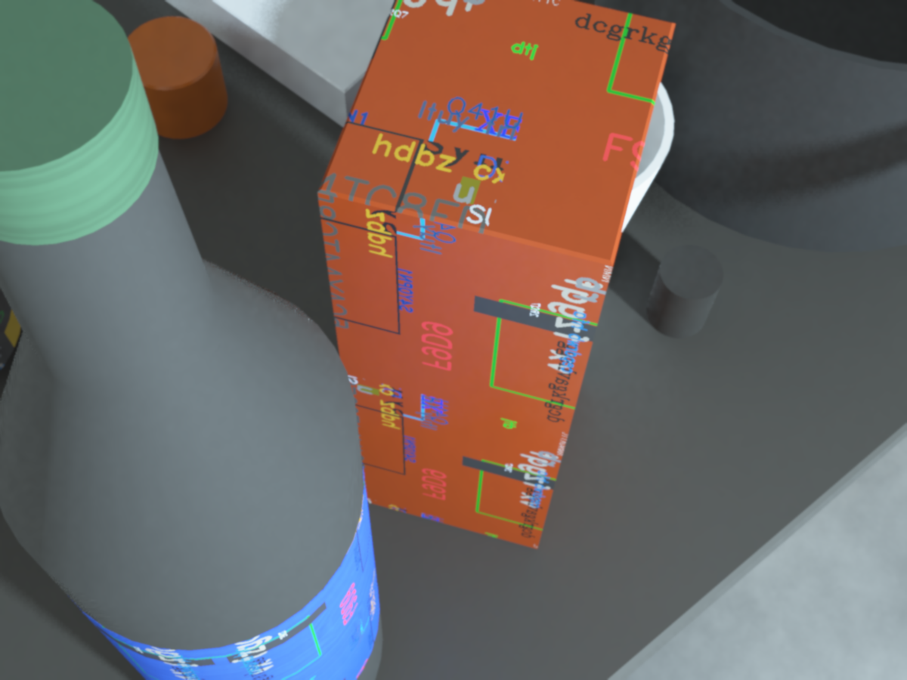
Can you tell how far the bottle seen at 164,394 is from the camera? 20.9 cm
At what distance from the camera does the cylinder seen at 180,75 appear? 49.3 cm
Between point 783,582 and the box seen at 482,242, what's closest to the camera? the box seen at 482,242
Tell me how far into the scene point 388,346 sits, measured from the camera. 33.0 cm
